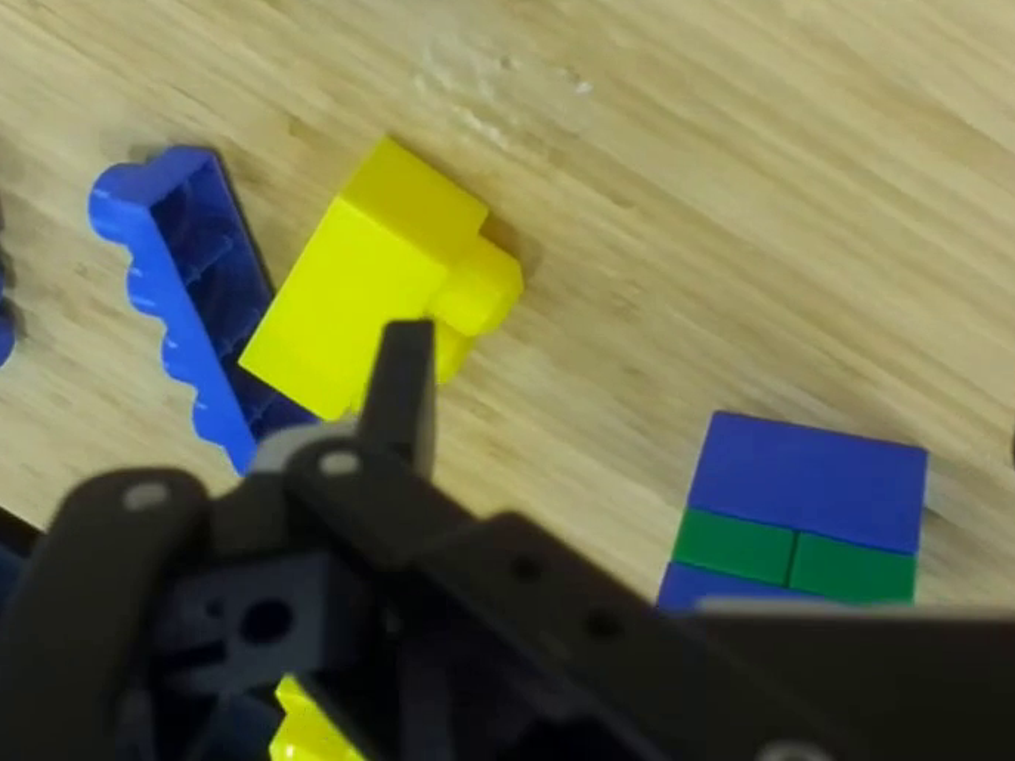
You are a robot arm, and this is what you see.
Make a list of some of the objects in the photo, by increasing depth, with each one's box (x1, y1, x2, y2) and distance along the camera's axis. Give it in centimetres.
1. green toy brick: [786, 533, 916, 604], 29.1 cm
2. green toy brick: [672, 508, 798, 585], 29.7 cm
3. yellow toy brick: [239, 137, 523, 420], 30.1 cm
4. blue toy brick: [687, 412, 928, 554], 31.3 cm
5. blue toy brick: [89, 146, 315, 474], 35.0 cm

